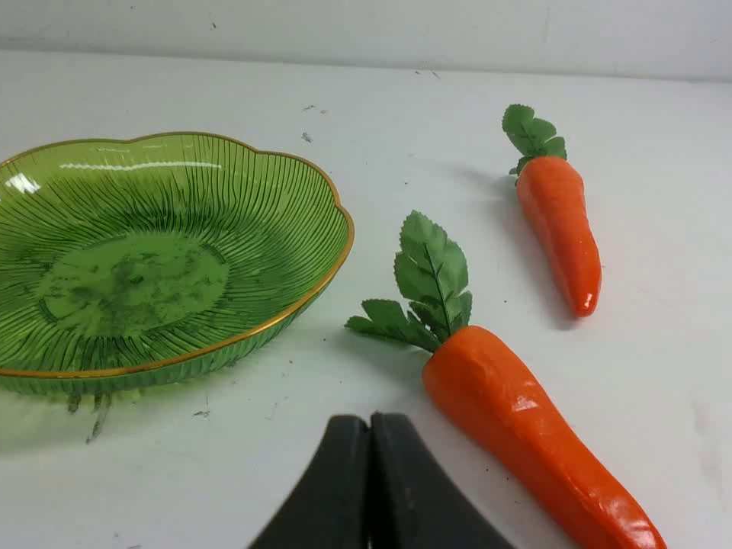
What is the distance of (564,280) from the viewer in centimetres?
39.9

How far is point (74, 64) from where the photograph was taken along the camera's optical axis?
721mm

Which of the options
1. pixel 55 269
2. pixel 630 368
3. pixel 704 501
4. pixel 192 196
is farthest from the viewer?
pixel 192 196

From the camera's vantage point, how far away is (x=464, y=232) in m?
0.464

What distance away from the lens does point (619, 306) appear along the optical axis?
1.310 feet

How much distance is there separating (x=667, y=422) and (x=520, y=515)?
0.313ft

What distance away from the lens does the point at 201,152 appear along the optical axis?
46.7 cm

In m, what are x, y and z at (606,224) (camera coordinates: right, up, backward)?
(0.164, 0.034, -0.478)

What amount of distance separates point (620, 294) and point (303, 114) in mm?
340

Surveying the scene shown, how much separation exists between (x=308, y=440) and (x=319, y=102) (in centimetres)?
42.4

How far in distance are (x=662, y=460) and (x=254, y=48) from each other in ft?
1.985

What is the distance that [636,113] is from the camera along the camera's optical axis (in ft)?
2.143

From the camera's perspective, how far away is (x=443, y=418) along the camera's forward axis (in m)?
0.319

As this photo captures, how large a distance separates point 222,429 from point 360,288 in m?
0.130

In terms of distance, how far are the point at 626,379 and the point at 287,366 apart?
169mm

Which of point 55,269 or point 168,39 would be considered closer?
point 55,269

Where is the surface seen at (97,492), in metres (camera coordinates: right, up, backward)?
(-0.109, -0.089, -0.278)

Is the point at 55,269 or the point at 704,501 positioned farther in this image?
the point at 55,269

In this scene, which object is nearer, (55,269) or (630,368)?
(630,368)

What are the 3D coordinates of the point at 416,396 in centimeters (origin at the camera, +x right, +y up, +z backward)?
(2.4, -5.9, -33.3)

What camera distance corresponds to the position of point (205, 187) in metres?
0.461

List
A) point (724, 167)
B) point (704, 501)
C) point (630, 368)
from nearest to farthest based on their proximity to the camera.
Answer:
point (704, 501) → point (630, 368) → point (724, 167)

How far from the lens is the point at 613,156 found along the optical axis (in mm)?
572
